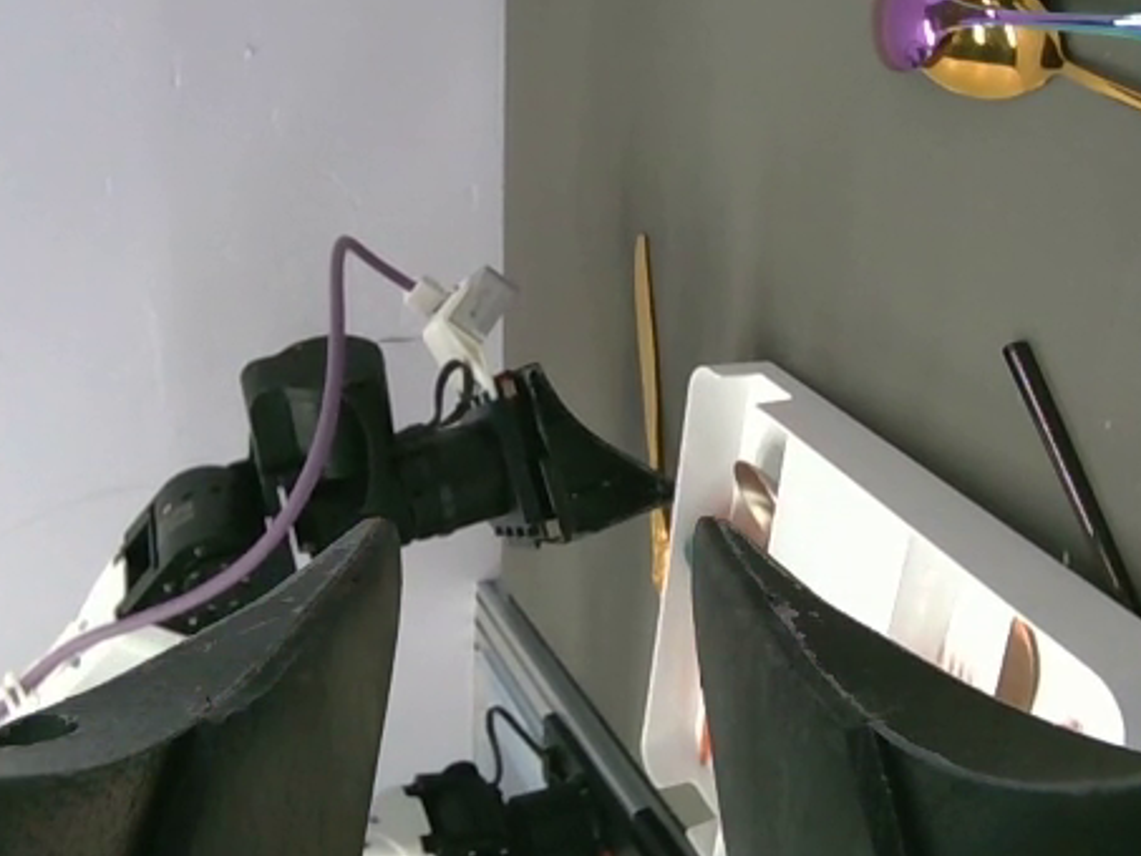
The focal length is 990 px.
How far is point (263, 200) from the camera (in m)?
0.823
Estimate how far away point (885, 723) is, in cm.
7.5
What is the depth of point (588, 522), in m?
0.555
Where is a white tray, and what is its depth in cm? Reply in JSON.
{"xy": [867, 519], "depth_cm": 39.8}
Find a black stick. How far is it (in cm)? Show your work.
Pixel: (1018, 356)
Edge pixels: (1013, 342), (1131, 609)
Apparent span = sqrt((1131 - 1013)^2 + (609 - 342)^2) = 292 px
Real span ≈ 9.7 cm
Distance = focal length * real span / apparent span = 990 * 9.7 / 292 = 32.9 cm
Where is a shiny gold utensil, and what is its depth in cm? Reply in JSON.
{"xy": [986, 64], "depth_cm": 33.7}
